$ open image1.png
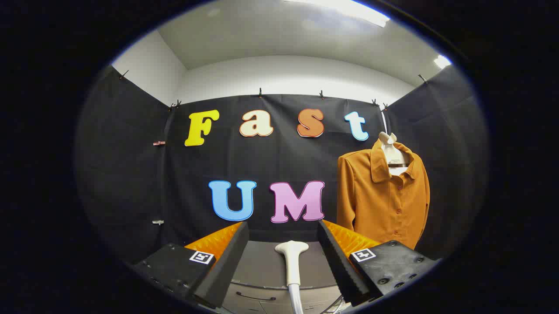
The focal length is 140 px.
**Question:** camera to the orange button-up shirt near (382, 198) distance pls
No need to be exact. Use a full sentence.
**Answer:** Relative to the camera, the orange button-up shirt near (382, 198) sits at a depth of 0.36 m.

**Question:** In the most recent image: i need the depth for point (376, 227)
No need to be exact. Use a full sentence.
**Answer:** As far as I can tell, point (376, 227) is 0.34 m from the camera.

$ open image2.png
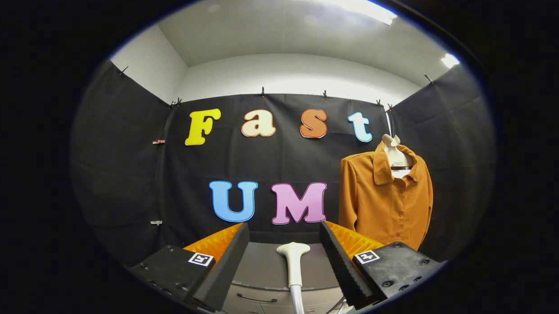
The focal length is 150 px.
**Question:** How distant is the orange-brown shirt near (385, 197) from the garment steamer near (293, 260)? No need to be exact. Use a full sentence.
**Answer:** The garment steamer near (293, 260) and the orange-brown shirt near (385, 197) are 0.36 m apart.

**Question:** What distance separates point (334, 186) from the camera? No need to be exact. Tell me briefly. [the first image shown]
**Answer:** The camera is separated from point (334, 186) by 0.89 m.

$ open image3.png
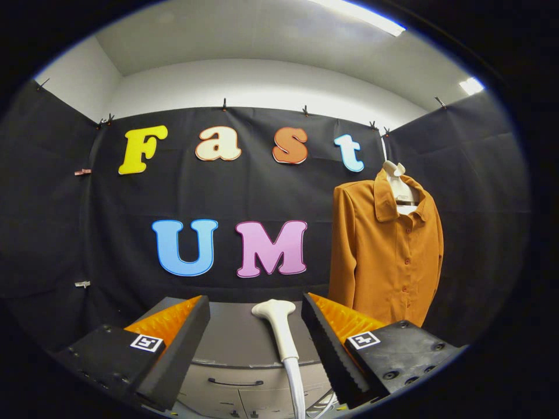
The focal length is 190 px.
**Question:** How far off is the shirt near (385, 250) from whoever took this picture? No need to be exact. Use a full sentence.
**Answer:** Along the camera's viewing axis, the shirt near (385, 250) is 0.43 m out.

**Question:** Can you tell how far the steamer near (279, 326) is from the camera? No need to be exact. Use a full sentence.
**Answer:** The camera sees the steamer near (279, 326) at a depth of 0.33 m.

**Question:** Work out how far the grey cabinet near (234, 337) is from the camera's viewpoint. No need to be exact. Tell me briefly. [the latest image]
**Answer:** The grey cabinet near (234, 337) sits 0.34 m from the camera.

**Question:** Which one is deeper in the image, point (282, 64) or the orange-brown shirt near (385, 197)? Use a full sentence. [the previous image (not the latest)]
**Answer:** Looking at the orange-brown shirt near (385, 197) and point (282, 64), the one further back is point (282, 64).

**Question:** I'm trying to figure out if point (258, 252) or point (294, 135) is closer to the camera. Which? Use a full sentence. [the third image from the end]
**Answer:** Of point (258, 252) and point (294, 135), the lower depth value goes to point (258, 252).

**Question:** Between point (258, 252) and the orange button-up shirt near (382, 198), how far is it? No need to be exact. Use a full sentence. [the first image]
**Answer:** The distance separating the orange button-up shirt near (382, 198) and point (258, 252) is roughly 0.49 m.

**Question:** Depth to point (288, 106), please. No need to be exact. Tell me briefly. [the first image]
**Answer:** The range from the camera to point (288, 106) is 1.00 m.

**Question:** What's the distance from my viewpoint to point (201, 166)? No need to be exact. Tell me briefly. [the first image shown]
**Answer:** The distance from the camera to point (201, 166) is 0.89 m.

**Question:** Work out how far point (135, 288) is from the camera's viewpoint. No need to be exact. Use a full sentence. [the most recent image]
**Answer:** The estimated depth of point (135, 288) from the camera is 0.73 m.

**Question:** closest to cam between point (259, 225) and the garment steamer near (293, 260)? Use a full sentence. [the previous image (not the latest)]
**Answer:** Measured from the camera, the closer of point (259, 225) and the garment steamer near (293, 260) is the garment steamer near (293, 260).

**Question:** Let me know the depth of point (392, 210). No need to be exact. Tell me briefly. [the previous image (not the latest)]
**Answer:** Point (392, 210) is at a depth of 0.35 m.

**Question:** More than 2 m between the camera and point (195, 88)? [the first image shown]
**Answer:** No.

